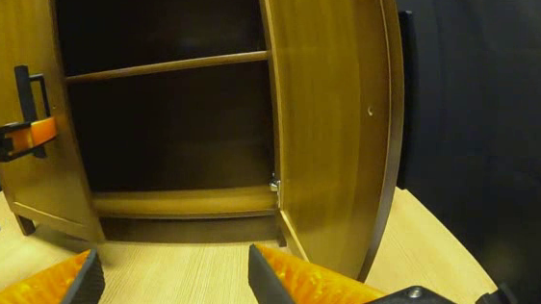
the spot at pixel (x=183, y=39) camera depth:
0.744 m.
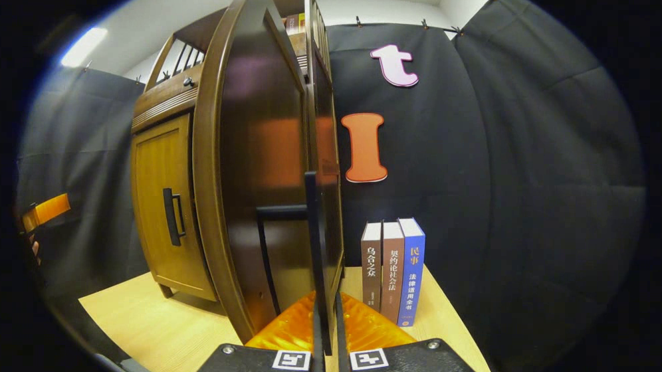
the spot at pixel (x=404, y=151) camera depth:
0.825 m.
